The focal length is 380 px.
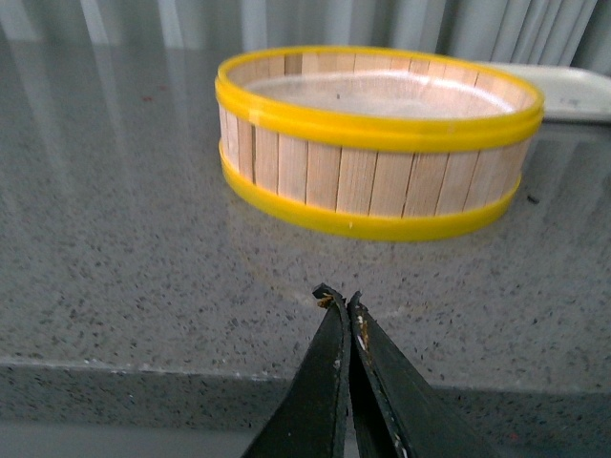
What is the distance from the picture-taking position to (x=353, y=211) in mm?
203

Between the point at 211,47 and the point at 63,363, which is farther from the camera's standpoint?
the point at 211,47

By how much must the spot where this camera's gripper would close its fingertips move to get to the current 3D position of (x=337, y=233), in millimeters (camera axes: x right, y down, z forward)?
(9, -22, 111)

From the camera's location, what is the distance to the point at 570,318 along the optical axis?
169mm

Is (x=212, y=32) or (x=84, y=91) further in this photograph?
(x=212, y=32)

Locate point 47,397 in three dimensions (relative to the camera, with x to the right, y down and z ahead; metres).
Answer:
(-0.103, 0.065, 0.151)

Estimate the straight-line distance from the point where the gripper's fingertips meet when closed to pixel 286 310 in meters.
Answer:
0.068

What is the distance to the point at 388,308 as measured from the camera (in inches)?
6.69

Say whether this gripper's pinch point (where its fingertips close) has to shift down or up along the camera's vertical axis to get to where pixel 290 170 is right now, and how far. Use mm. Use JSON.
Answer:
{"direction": "up", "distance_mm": 56}

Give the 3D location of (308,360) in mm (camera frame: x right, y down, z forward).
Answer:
(1, 25, 75)

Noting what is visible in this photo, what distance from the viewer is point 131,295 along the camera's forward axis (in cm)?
17.0

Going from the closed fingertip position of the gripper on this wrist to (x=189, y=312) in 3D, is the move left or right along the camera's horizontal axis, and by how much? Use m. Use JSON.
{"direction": "left", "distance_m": 0.058}

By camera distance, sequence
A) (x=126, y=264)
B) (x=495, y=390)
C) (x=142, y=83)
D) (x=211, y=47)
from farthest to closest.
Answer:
(x=211, y=47)
(x=142, y=83)
(x=126, y=264)
(x=495, y=390)

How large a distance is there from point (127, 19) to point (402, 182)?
73.1cm

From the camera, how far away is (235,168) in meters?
0.242

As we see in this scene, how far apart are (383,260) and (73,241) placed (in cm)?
16.3

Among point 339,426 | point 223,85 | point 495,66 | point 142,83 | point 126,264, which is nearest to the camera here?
point 339,426

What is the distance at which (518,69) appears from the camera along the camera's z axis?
2.148 ft

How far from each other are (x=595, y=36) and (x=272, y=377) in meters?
0.866

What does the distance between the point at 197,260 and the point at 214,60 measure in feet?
1.804

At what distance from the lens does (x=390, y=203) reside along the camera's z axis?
0.199 m

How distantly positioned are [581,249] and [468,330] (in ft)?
0.357

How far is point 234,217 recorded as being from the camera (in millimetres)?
227

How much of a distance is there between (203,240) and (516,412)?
0.163m

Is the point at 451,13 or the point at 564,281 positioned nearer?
the point at 564,281

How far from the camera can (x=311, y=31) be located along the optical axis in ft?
2.315

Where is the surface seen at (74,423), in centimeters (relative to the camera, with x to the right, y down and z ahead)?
(-9.5, 7.8, 15.6)
